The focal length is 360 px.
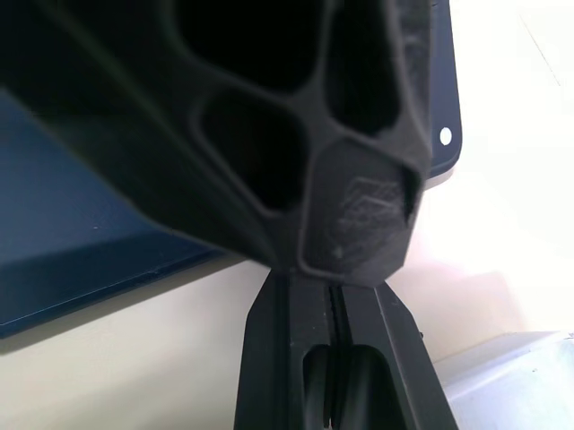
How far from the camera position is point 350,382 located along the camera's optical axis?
0.061m

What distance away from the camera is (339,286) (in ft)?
0.227

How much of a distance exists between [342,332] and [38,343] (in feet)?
0.296

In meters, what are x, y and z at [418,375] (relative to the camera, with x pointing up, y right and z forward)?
(-0.027, 0.022, 0.058)

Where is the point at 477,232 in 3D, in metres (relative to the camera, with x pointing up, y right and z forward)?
(-0.007, 0.079, 0.142)

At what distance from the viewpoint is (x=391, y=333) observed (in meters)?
0.063

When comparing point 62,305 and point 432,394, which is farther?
point 62,305

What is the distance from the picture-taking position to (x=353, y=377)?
61 mm

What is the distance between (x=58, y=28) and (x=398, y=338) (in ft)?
0.238

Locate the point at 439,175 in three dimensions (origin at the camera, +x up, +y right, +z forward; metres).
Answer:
(0.016, 0.063, 0.142)

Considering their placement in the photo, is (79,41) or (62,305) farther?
(62,305)

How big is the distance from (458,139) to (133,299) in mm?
138

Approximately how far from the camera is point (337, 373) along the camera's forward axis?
0.063 metres

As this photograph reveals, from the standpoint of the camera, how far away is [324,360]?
0.197 ft

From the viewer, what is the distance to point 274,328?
0.206 ft

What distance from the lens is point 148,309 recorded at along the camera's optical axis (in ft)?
0.355

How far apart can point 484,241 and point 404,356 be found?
0.340 feet

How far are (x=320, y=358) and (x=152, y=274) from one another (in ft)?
0.223

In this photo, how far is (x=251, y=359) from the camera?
0.061m

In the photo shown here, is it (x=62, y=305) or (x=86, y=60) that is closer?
(x=86, y=60)
